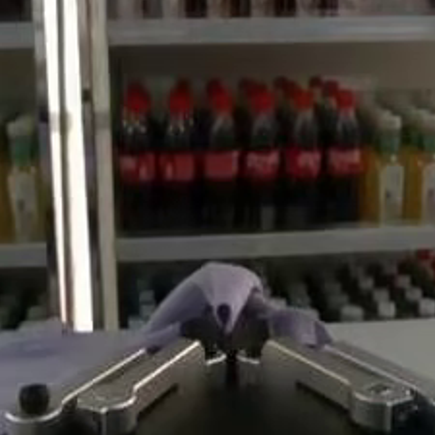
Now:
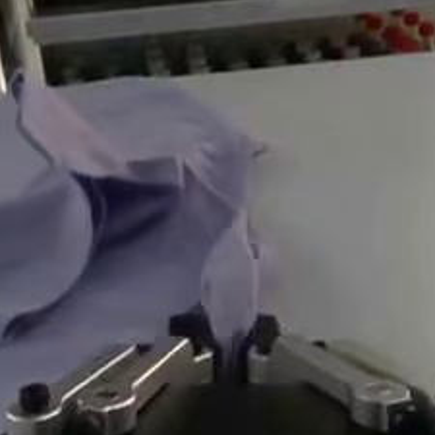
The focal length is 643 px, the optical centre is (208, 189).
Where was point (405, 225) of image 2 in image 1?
out of view
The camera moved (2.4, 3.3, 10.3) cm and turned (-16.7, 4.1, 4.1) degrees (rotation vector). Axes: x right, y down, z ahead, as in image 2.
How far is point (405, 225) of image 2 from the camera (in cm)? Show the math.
Match in image 1: out of view, so can't triangulate
Depth by eye ≈ 25.2 cm
